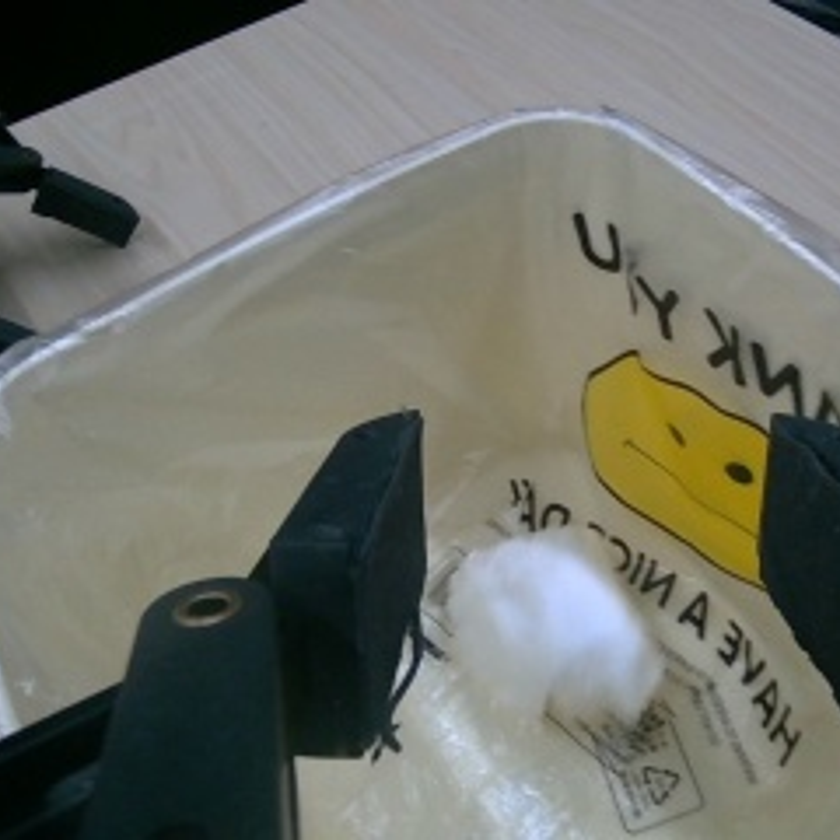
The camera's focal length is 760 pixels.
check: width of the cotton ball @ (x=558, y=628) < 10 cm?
Yep.

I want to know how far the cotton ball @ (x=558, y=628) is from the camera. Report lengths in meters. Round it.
Depth: 0.24 m.

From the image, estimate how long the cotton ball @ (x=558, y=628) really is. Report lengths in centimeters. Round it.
8 cm end to end.

